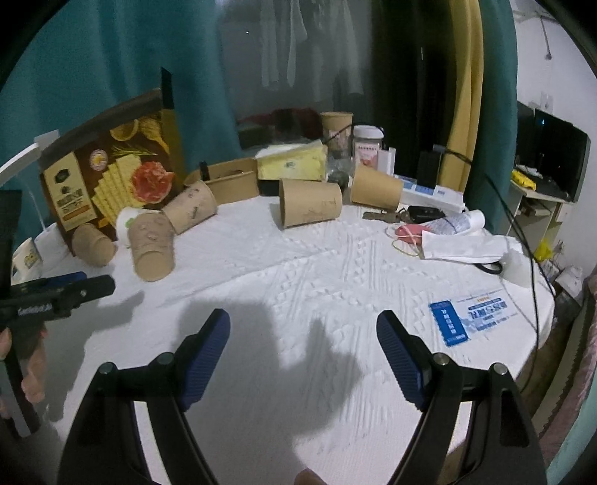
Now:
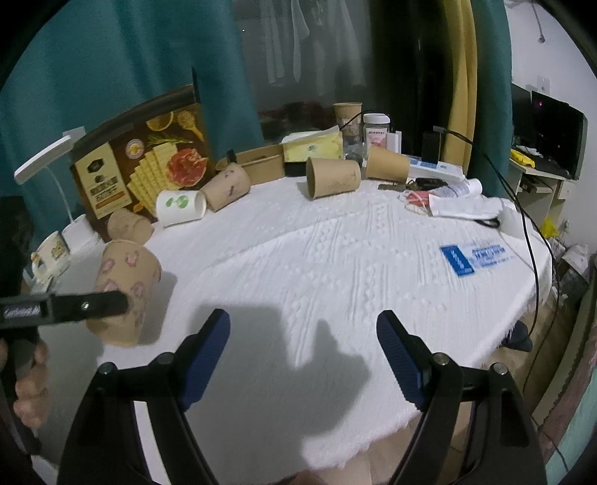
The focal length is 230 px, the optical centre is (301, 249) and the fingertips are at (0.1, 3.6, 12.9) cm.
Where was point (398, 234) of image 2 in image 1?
[380, 283]
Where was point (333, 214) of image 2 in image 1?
[304, 251]
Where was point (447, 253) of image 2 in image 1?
[438, 312]
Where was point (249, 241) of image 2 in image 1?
[205, 278]
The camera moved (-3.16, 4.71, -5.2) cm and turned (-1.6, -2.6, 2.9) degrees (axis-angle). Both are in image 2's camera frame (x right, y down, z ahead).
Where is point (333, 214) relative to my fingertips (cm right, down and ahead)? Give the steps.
In image 1: (304, 251)
Lens distortion: small
With the camera's turn undone = (304, 251) rotated by (1.6, 2.6, -2.9) degrees = (314, 244)
Disparity in y = 244 - 214 = 30 px
Pixels from centre = 244 - 249 = -5 px
Depth = (focal length · move down - pixels from centre · move ahead) / disparity = (230 · 4.71 - (-5) · (-5.2)) / 30 = (1083.3 - 26) / 30 = 1057.3 / 30 = 35.2 cm
Right of the camera ≈ 4.9 cm
Down from the camera ≈ -5.5 cm
Offset = (right, down, depth) - fingertips = (4.9, -5.5, 35.2) - (0.1, 3.6, 12.9) = (4.8, -9.1, 22.3) cm
Between the fingers? no
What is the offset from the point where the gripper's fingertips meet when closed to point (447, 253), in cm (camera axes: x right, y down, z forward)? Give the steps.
In image 1: (438, 312)
Lens distortion: too large to triangulate
Depth ≈ 24.6 cm
Right of the camera ≈ 18.4 cm
Down from the camera ≈ 0.4 cm
Offset = (right, down, depth) - fingertips = (18.4, 0.4, 24.6) - (0.1, 3.6, 12.9) = (18.3, -3.2, 11.7) cm
Between the fingers? no
